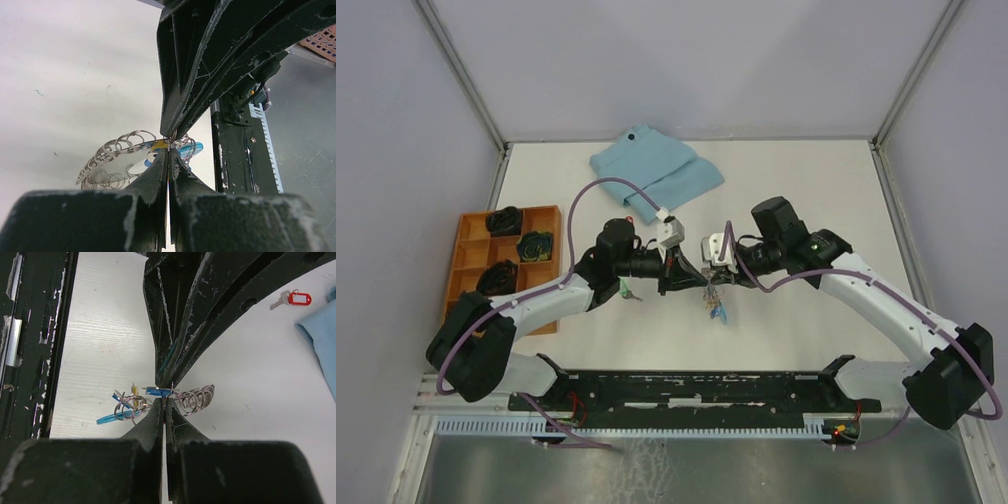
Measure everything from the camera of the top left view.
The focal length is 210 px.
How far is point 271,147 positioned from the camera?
0.421m

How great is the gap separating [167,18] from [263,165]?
1.147 ft

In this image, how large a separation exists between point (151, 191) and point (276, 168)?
1.286 ft

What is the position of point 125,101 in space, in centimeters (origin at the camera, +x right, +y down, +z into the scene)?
(-8.2, -4.3, 36.6)

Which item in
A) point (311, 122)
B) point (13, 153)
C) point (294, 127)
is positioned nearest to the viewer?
point (13, 153)

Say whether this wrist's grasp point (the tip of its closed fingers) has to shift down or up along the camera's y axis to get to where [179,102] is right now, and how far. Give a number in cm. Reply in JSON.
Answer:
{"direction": "up", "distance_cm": 3.3}

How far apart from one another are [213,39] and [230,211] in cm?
8.0

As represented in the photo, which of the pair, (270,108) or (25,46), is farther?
(270,108)

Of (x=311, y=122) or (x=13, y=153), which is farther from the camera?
(x=311, y=122)

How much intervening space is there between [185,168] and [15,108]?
0.310m

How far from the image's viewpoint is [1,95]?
0.984 feet

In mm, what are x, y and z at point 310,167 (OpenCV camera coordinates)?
(296, 89, 429)

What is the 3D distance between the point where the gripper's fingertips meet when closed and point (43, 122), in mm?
241

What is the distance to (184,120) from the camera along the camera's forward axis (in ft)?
0.437

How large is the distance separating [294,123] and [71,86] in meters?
0.491

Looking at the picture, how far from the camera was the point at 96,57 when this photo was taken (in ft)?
1.303

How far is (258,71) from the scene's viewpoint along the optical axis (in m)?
0.369

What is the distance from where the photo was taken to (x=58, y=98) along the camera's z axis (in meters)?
0.327

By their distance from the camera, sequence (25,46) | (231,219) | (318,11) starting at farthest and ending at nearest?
(25,46), (318,11), (231,219)

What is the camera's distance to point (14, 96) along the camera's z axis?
1.004 feet

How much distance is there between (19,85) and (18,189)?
0.165m

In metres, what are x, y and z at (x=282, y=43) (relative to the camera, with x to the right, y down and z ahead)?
(0.051, -0.038, 0.093)

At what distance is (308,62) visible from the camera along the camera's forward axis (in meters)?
0.677

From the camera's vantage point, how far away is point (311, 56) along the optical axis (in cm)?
71.1

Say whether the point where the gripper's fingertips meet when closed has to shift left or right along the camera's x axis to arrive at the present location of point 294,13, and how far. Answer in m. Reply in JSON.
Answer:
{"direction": "right", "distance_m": 0.050}

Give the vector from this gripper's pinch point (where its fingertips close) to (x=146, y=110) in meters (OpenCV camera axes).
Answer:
(-0.043, -0.046, 0.222)

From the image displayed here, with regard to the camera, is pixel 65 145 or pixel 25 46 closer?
pixel 65 145
